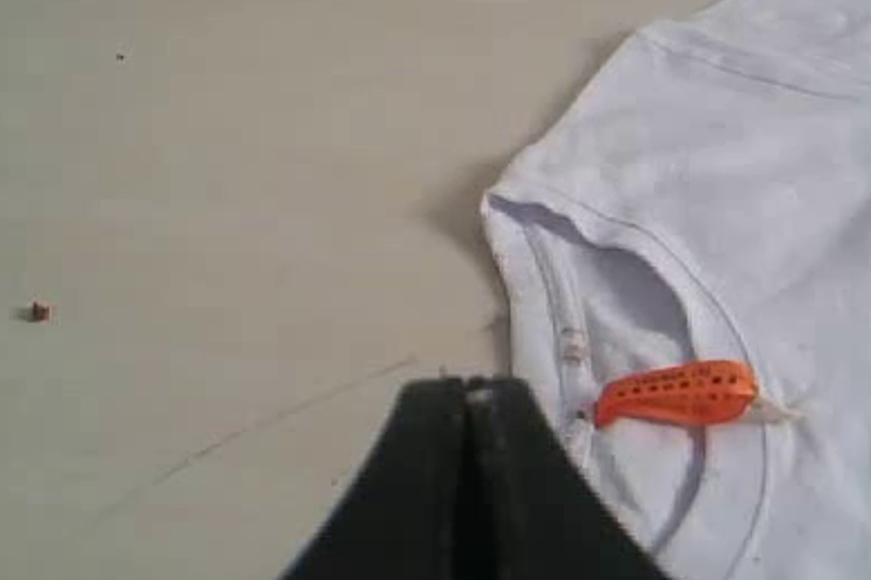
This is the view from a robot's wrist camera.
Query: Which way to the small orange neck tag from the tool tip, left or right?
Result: For the small orange neck tag, it's right.
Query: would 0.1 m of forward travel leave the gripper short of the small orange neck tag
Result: yes
